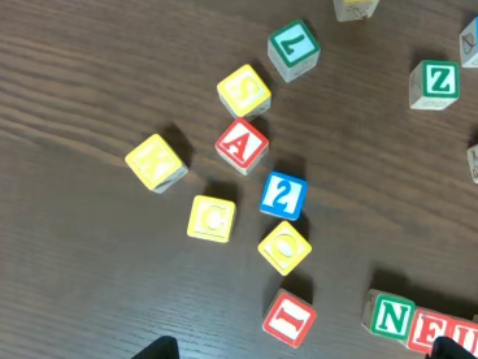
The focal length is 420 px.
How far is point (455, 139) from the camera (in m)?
0.356
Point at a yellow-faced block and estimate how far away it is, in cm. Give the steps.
Pixel: (285, 249)
Opposite edges: (270, 263), (299, 233)
Span in pixels = sqrt((299 - 270)^2 + (263 - 233)^2) = 42 px
Actual span ≈ 3.0 cm
Distance = focal length * actual span / span in pixels = 420 * 3.0 / 42 = 30.0 cm
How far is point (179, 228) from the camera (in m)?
0.331
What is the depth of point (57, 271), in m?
0.321
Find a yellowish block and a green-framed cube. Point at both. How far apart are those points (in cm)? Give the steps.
Yellowish block: at (243, 90), depth ≈ 31.2 cm
Green-framed cube: at (292, 43), depth ≈ 31.7 cm
Difference across the image ≈ 5.2 cm
Depth difference = 31.7 - 31.2 = 0.5 cm
Total distance = sqrt(difference across the image^2 + depth difference^2) = sqrt(5.2^2 + 0.5^2) = 5.2 cm
